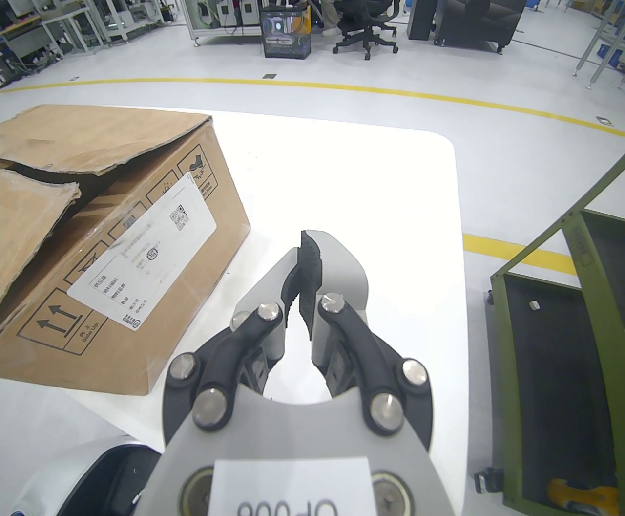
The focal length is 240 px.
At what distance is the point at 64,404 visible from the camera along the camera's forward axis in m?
0.741

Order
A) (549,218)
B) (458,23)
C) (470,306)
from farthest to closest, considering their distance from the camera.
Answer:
(458,23), (549,218), (470,306)

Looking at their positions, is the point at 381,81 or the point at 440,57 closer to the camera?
the point at 381,81

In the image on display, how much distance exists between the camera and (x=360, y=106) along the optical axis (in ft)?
5.761

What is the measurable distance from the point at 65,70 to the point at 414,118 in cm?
471.0

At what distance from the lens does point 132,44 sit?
332.5cm

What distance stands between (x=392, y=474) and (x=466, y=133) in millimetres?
1993

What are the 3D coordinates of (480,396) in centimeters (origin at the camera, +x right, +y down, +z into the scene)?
(56.9, 47.1, 70.2)

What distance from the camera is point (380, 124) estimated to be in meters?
1.603

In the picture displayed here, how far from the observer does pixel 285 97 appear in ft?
6.210

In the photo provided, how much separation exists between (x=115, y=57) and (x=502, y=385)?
16.487ft

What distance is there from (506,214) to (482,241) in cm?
25.6

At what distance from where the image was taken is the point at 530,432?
53.8cm

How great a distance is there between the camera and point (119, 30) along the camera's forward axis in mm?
3346

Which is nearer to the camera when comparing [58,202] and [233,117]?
[58,202]

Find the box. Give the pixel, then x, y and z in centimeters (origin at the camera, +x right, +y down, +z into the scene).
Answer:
(97, 219), at (-13.9, -2.0, 15.3)

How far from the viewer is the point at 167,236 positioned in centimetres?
20.4

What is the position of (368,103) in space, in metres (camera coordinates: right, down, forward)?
(0.506, -1.129, 1.773)
